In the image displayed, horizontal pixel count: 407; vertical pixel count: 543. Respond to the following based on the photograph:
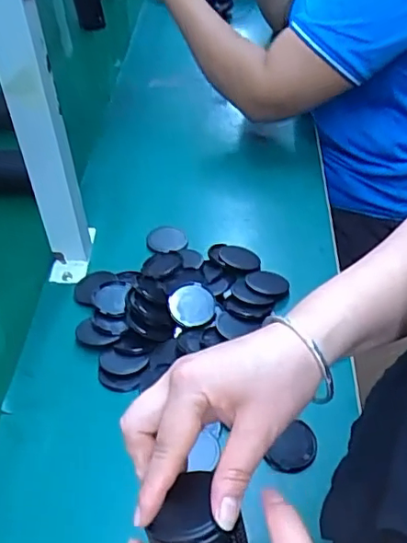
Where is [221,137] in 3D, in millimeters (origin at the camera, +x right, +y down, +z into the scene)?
(32, -212, 927)

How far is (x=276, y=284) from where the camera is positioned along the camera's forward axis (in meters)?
0.645

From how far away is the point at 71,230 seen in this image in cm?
67.2

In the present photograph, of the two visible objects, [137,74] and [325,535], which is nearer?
[325,535]

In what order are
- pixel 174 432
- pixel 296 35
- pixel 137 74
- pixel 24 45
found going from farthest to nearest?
1. pixel 137 74
2. pixel 296 35
3. pixel 24 45
4. pixel 174 432

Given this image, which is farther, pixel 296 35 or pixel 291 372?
pixel 296 35

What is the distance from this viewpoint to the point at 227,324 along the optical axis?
602 millimetres

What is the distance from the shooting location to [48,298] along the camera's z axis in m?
0.663

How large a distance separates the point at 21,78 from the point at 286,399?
15.98 inches

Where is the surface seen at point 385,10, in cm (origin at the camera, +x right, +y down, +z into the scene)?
(24.7, -34.9, 77.5)

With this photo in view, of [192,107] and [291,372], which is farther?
[192,107]

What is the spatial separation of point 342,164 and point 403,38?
209mm

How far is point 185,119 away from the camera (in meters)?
0.959

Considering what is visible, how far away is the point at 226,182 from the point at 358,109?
0.232 metres

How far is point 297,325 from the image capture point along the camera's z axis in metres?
0.318

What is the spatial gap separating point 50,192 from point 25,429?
0.255 metres

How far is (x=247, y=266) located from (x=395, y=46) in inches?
15.72

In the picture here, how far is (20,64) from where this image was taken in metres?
0.539

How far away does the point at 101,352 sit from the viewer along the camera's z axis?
1.936 ft

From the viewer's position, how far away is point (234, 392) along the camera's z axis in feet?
0.964

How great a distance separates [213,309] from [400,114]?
0.501 meters

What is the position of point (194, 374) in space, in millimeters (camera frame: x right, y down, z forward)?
(-5, 55, 296)

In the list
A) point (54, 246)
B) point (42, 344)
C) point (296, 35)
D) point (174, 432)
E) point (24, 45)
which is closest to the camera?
point (174, 432)
